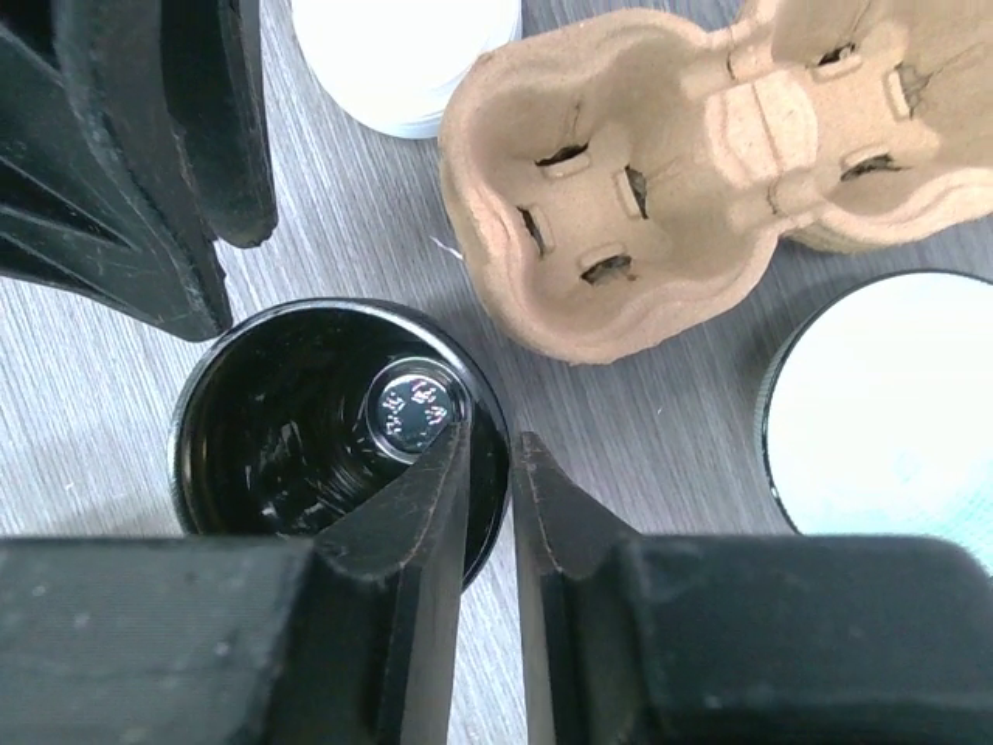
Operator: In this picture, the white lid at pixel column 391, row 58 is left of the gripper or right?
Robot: Left
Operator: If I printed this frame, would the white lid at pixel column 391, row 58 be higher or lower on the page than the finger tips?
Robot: Higher
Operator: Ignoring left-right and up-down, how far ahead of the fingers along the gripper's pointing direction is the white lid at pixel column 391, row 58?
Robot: Roughly 157 mm
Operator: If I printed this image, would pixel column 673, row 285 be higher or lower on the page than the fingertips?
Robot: Higher
